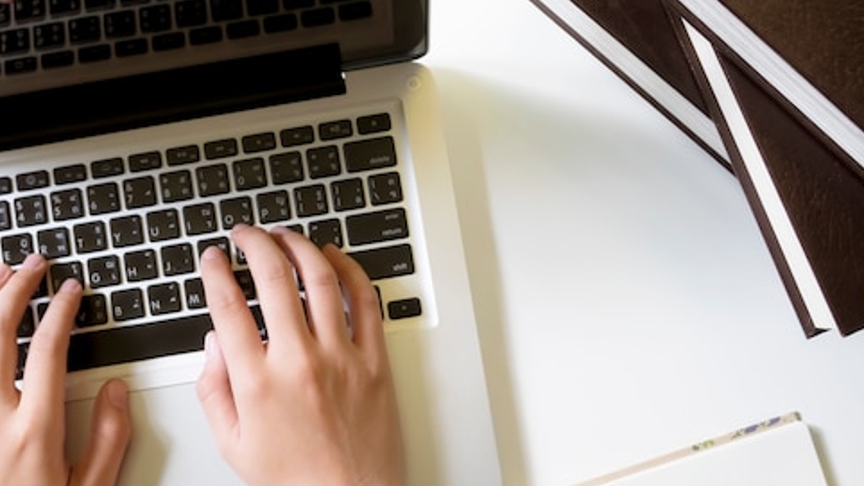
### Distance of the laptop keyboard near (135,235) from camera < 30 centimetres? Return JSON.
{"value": false}

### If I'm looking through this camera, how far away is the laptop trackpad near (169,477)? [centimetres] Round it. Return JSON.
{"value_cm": 67}

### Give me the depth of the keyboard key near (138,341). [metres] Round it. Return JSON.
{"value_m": 0.67}

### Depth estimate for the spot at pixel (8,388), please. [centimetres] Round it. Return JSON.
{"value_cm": 67}

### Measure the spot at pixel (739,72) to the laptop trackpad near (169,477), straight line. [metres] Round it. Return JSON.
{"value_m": 0.33}

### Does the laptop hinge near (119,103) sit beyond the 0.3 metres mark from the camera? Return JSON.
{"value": true}

